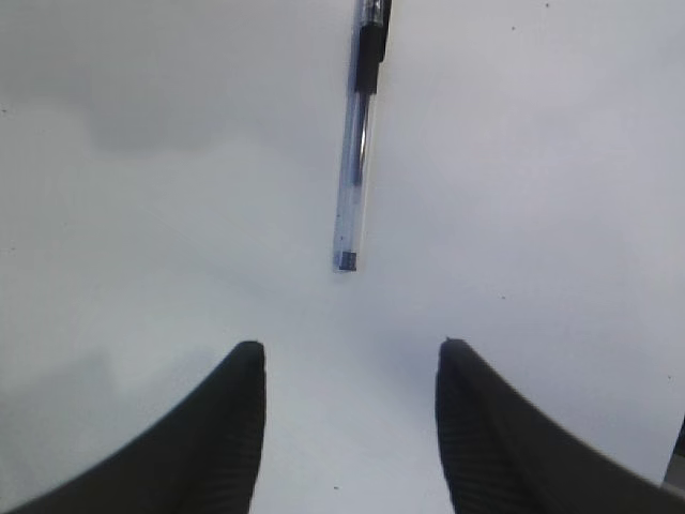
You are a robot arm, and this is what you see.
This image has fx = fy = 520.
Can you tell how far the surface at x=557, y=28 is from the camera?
26.0 centimetres
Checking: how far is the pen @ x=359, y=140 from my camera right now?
24.5 centimetres
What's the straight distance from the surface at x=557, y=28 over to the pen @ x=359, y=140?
11.4 centimetres
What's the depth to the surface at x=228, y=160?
23.6 centimetres
